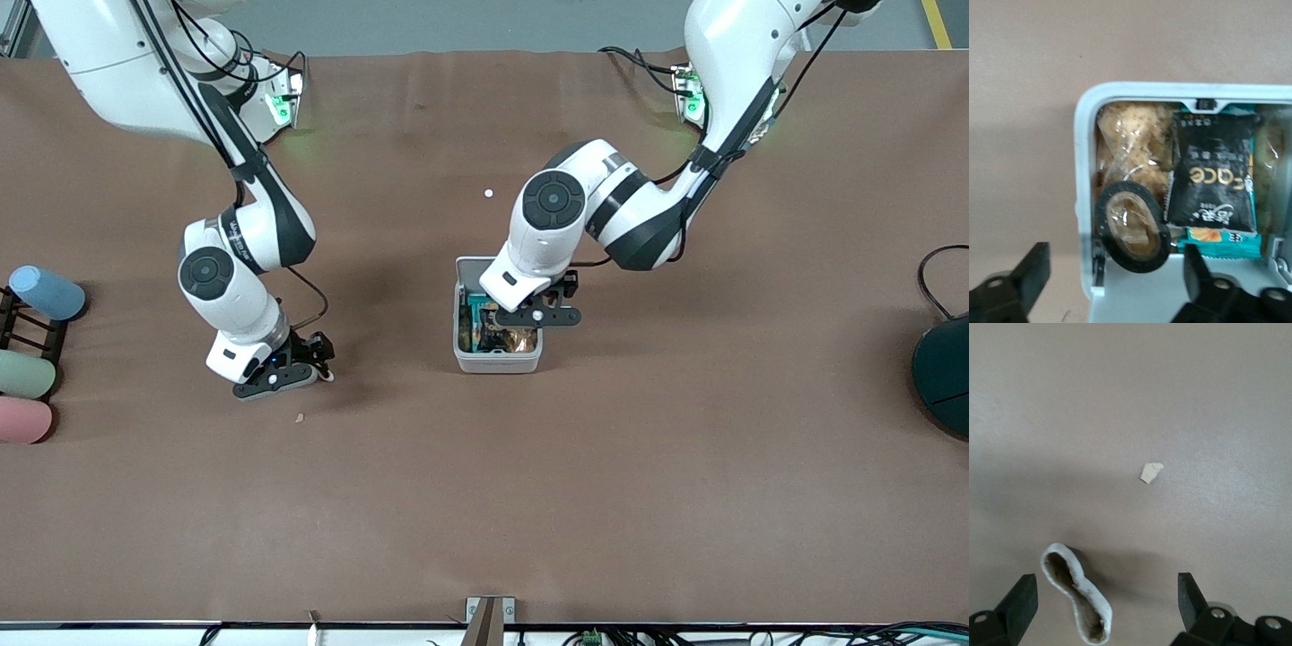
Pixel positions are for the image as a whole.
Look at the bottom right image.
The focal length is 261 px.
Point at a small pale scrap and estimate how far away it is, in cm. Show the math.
Pixel: (1150, 473)
Endpoints: (1142, 480), (1156, 463)
Apparent size = √((1156 − 1142)² + (480 − 463)²) = 22 px
True size ≈ 1.6 cm
Depth = focal length × true size ÷ apparent size = 261 × 1.6 ÷ 22 = 19.0 cm
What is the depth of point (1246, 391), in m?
0.183
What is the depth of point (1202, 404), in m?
0.184
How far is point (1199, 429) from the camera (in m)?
0.184
